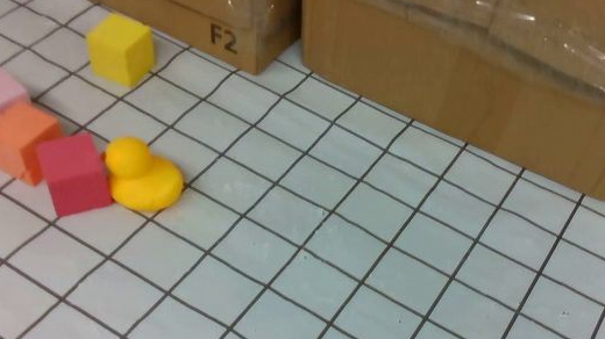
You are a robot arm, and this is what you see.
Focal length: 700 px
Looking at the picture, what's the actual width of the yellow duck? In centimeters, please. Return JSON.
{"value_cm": 5.1}
